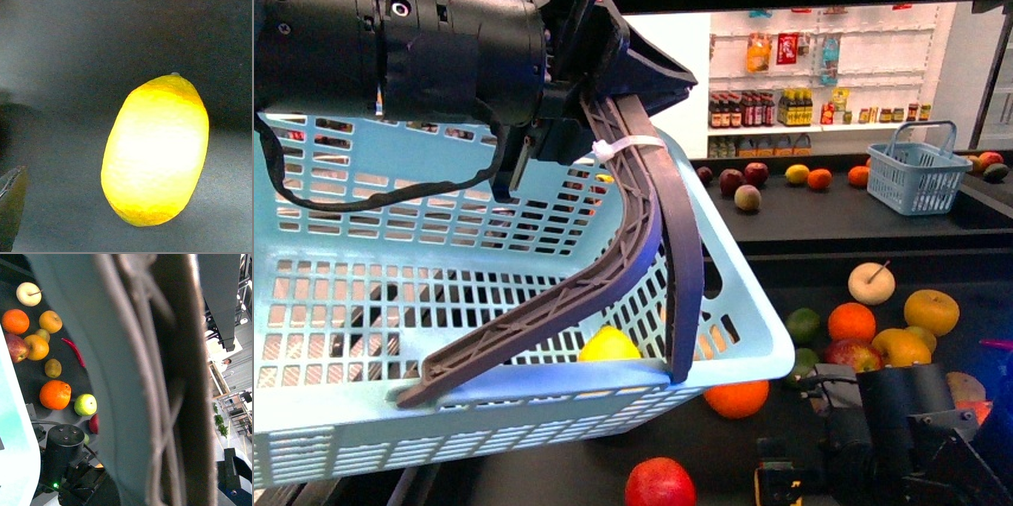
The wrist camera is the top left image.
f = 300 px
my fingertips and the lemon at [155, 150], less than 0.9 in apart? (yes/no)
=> No.
